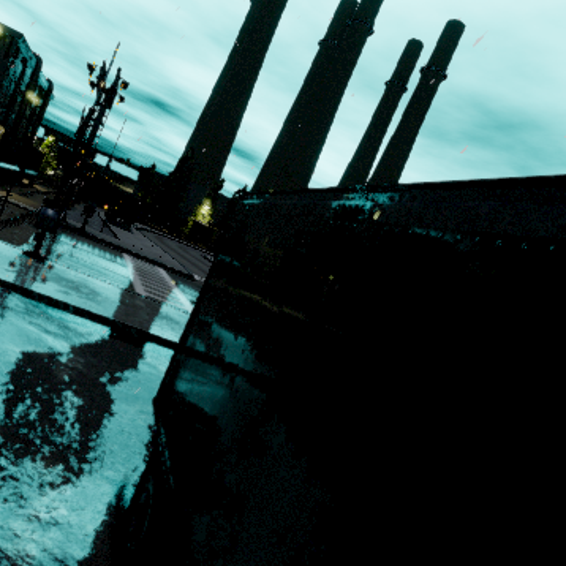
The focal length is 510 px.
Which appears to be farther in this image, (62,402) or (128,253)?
(128,253)

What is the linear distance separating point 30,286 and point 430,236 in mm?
11744

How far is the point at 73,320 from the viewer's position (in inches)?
492

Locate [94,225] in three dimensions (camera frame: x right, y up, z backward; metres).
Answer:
(-17.41, 5.27, -44.83)

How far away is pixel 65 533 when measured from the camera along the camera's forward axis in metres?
4.87

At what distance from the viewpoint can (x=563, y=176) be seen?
72.6 inches

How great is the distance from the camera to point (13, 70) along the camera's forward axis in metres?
62.5

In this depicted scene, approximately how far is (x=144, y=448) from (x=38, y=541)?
2.93 metres

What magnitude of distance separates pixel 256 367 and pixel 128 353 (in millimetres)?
9086

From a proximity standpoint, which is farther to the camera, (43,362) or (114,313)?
(114,313)

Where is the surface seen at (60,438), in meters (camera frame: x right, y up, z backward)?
(-3.08, -2.15, -6.60)

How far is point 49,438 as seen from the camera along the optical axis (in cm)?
647

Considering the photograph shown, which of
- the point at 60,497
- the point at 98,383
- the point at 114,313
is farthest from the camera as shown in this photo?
the point at 114,313

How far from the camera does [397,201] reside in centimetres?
287

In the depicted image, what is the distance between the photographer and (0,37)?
56.4 meters

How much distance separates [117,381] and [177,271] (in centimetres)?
2425

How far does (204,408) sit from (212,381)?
24 centimetres

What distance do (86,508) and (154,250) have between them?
37.6 meters

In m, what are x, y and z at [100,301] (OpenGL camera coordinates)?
(-5.21, -0.52, -13.83)

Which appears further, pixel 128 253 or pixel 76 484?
pixel 128 253

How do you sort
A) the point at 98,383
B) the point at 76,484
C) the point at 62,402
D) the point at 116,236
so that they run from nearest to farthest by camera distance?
the point at 76,484 < the point at 62,402 < the point at 98,383 < the point at 116,236

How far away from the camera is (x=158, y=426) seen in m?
5.37

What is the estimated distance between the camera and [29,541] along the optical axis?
452 cm
